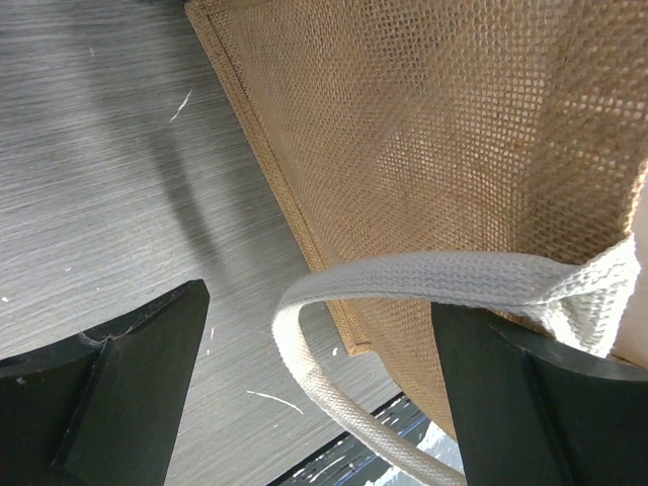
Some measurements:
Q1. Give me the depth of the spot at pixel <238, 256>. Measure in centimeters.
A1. 31.4 cm

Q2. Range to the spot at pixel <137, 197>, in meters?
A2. 0.260 m

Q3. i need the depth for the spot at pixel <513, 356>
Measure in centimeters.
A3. 8.6 cm

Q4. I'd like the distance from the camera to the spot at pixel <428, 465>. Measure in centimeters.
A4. 19.5 cm

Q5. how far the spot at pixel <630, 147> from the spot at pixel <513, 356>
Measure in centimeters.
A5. 4.8 cm

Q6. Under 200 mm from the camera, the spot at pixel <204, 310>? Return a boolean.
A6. true

